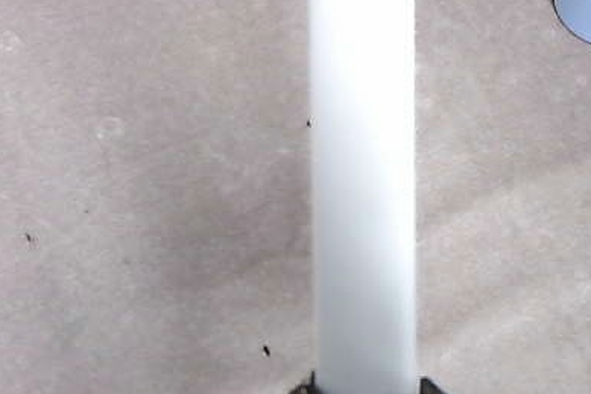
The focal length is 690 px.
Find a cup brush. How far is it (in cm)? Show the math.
Pixel: (359, 155)
Edges: (313, 262), (415, 261)
Span in the image = sqrt((415 - 313)**2 + (262 - 261)**2) = 102 px
Real span ~ 1.7 cm
Distance from the camera = focal length * real span / span in the image = 690 * 1.7 / 102 = 11.5 cm
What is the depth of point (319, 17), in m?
0.113
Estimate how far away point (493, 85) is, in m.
0.377
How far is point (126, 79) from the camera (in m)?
0.358
